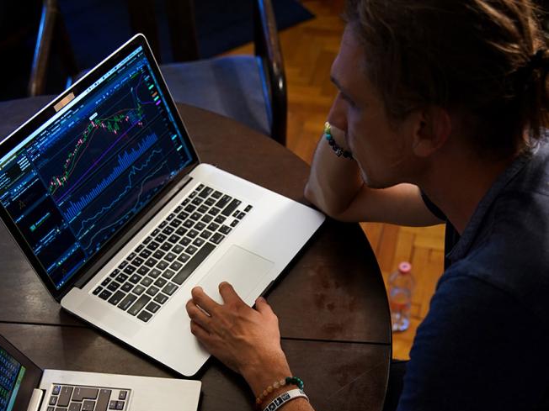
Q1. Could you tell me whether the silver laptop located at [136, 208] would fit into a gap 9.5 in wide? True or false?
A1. false

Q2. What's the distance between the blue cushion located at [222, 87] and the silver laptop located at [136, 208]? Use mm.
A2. Looks like 682 mm.

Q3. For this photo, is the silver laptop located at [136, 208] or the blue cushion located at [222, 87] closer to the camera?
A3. The silver laptop, by the look of it.

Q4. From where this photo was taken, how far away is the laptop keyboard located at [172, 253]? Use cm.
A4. Estimated at 178.0 cm.

